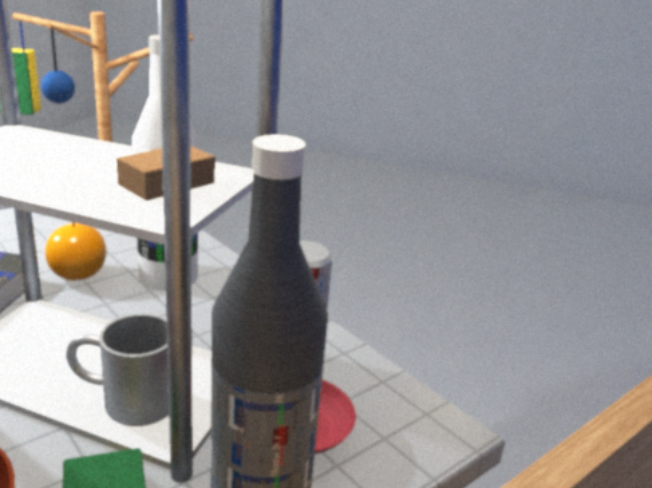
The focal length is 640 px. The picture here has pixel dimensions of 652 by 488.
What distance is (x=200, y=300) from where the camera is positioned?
30.24 inches

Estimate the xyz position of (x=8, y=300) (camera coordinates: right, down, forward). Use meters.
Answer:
(-0.373, 0.067, 0.718)

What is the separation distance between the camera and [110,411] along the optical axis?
0.557 meters

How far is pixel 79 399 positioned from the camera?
22.80 inches

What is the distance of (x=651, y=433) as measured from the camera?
0.395 meters

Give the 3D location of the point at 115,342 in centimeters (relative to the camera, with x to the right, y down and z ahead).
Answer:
(-19.5, 9.2, 57.5)

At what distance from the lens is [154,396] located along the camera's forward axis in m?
0.549

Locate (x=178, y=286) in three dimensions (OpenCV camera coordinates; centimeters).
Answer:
(-10.3, 3.0, 43.6)

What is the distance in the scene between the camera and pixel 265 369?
1.277 feet

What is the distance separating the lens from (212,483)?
1.513 feet

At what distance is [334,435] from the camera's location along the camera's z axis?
22.65 inches

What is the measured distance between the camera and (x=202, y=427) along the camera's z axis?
565 millimetres

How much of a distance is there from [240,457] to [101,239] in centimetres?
44.0
